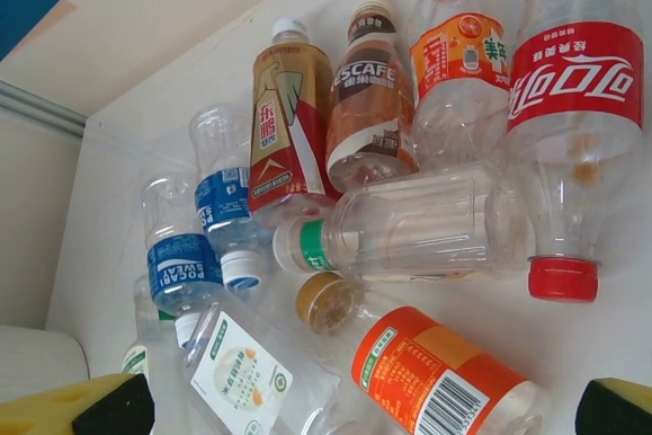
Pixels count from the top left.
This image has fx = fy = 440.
To move the view from the red-capped cola bottle @ (577, 76) over to the white-labelled bottle @ (265, 391), should the camera pan right or left? Return JSON.

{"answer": "left"}

In a right-to-left scan of the image, is the red-capped cola bottle @ (577, 76) met before or after the midpoint? Return JSON.

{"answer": "before"}

A curtain drawn sideways across the camera's view hides the white-labelled bottle @ (265, 391) sooner than the Nescafe bottle @ (371, 104). Was it drawn from the left or right? Return JSON.

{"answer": "left"}

